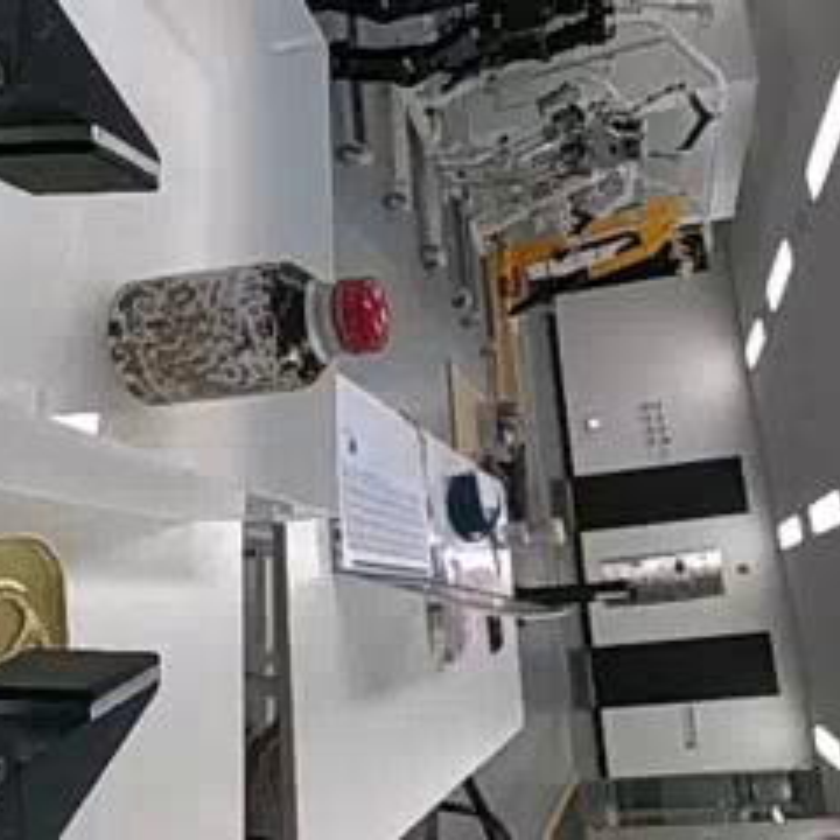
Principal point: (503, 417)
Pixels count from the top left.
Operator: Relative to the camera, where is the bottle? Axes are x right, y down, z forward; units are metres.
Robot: -0.121, -0.040, 0.351
